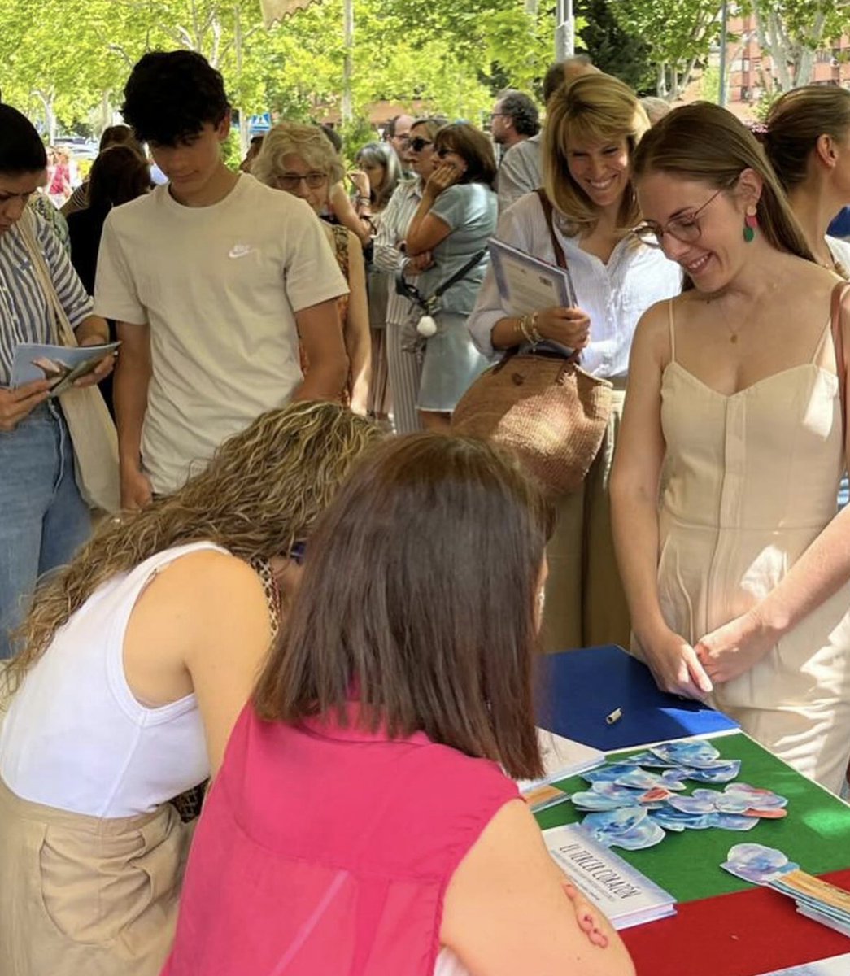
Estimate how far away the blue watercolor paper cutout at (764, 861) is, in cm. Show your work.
Opposite edges: (730, 848), (797, 868)
Real size ≈ 8.5 cm
Size in the image = √((797 - 730)² + (868 - 848)²) = 70 px
Focal length ≈ 1310 px
Distance from the camera = focal length · real size / size in the image = 1310 · 8.5 / 70 = 159.1 cm
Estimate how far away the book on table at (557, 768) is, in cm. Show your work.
Opposite edges: (563, 736), (535, 811)
Real size ≈ 11.3 cm
Size in the image = √((563 - 535)² + (811 - 736)²) = 80 px
Distance from the camera = focal length · real size / size in the image = 1310 · 11.3 / 80 = 185.0 cm
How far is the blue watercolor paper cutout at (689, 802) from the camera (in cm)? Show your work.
Opposite edges: (667, 803), (716, 794)
Real size ≈ 6.5 cm
Size in the image = √((716 - 667)² + (803 - 794)²) = 50 px
Distance from the camera = focal length · real size / size in the image = 1310 · 6.5 / 50 = 170.3 cm
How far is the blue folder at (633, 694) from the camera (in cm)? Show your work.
Opposite edges: (543, 658), (736, 727)
Real size ≈ 33.3 cm
Size in the image = √((736 - 543)² + (727 - 658)²) = 205 px
Distance from the camera = focal length · real size / size in the image = 1310 · 33.3 / 205 = 212.8 cm
